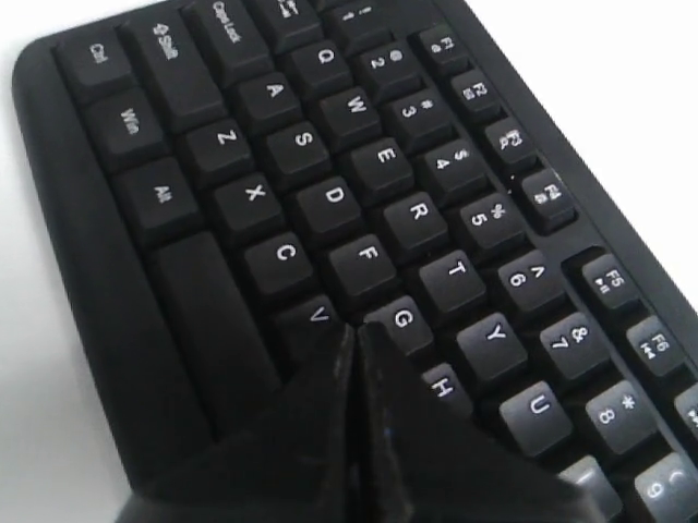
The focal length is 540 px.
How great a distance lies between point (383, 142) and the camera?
15.1 cm

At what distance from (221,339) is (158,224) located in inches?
1.33

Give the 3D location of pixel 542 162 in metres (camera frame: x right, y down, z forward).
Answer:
(0.056, -0.022, 0.156)

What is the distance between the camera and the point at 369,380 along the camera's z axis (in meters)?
0.090

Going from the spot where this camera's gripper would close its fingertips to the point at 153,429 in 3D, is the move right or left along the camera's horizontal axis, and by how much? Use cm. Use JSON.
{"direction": "left", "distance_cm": 4.6}

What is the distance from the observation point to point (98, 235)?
13.7cm

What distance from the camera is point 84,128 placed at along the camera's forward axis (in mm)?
148

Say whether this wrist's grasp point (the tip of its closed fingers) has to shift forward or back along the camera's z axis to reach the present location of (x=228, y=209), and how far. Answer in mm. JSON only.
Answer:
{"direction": "forward", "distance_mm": 19}

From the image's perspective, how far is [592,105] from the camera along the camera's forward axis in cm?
19.6

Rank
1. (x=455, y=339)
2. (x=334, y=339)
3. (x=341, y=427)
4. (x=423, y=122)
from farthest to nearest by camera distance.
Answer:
1. (x=423, y=122)
2. (x=455, y=339)
3. (x=334, y=339)
4. (x=341, y=427)

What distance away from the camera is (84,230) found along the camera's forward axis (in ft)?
0.453

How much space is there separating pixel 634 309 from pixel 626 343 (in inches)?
0.41

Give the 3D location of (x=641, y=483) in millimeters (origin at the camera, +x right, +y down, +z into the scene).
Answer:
(67, 56, 124)

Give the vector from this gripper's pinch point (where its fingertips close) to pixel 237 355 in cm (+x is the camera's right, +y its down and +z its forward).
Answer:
(-2.8, -0.6, 0.7)

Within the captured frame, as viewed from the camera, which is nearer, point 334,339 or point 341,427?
point 341,427

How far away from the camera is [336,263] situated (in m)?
0.136

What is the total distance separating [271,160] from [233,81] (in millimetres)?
28

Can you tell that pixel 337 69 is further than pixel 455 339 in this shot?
Yes

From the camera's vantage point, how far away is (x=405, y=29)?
0.170 meters

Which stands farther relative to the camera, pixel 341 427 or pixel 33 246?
pixel 33 246

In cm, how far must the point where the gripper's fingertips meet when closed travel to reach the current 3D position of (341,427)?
4.7

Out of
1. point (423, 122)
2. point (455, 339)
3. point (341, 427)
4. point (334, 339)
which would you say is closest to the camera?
point (341, 427)

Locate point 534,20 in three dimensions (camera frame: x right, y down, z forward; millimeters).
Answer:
(71, -84, 207)

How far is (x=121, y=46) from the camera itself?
155mm

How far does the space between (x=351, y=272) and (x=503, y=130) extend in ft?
0.207

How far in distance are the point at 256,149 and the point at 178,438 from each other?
0.247 feet
